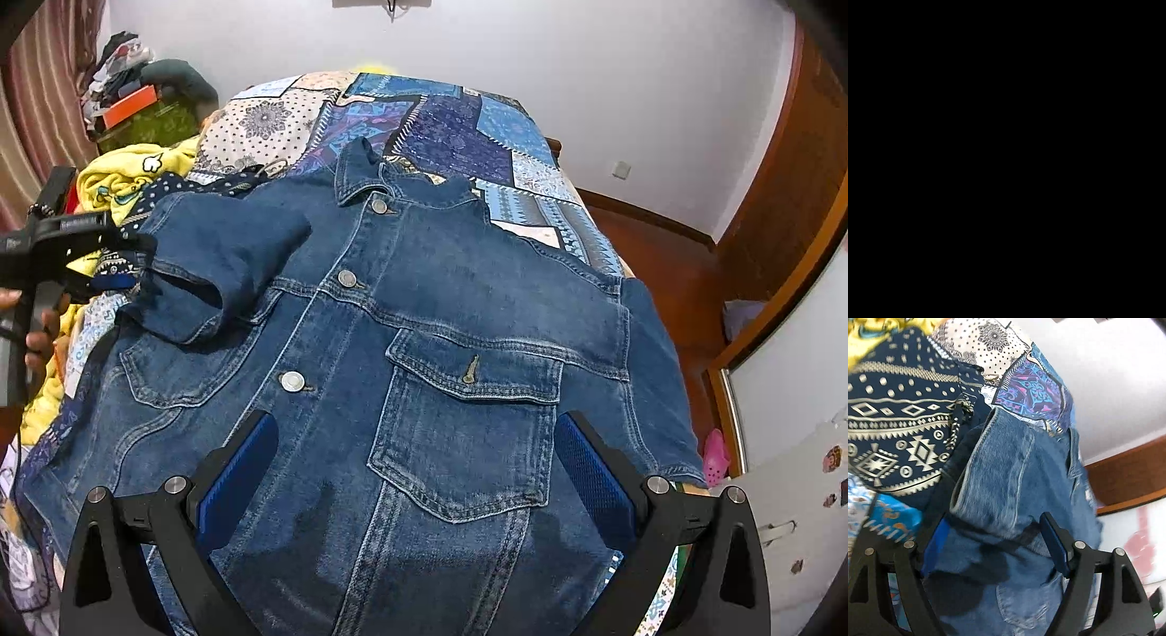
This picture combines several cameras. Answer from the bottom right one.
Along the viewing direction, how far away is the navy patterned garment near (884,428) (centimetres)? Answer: 10.6
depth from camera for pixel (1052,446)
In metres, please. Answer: 0.245
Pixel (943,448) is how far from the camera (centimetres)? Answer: 15.2
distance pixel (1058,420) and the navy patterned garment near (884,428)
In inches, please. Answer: 16.1
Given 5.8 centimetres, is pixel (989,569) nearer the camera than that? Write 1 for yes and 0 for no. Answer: 0
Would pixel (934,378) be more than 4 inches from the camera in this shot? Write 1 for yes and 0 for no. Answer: 1
